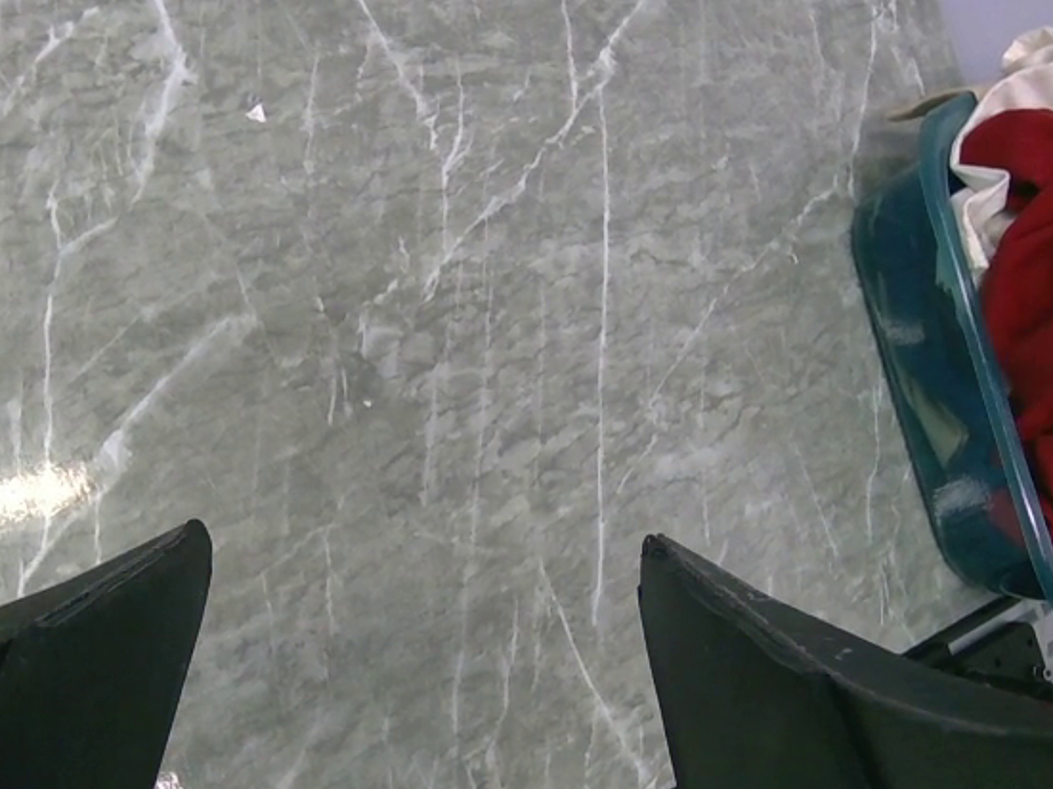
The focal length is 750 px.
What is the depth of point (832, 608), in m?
0.484
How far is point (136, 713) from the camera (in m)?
0.115
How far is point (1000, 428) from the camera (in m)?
0.445
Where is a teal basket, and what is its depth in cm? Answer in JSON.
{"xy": [924, 306], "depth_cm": 49.9}
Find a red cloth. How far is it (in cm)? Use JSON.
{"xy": [1021, 144], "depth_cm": 44.8}
